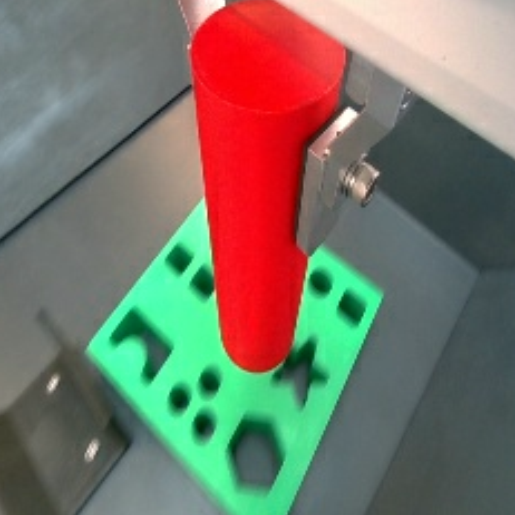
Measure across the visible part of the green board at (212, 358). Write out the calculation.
Real size ≈ 23.8 cm
Edges: (113, 314), (331, 411)
Size in pixels = √((331 − 113)² + (411 − 314)²) = 239 px
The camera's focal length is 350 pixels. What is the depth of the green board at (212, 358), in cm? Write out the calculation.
Distance = focal length × real size / size in pixels = 350 × 23.8 / 239 = 34.9 cm
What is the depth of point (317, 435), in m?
0.325
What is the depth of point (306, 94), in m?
0.107
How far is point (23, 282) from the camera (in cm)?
44.5
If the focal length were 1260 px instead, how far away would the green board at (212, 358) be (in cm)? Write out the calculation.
Distance = focal length × real size / size in pixels = 1260 × 23.8 / 239 = 125.5 cm
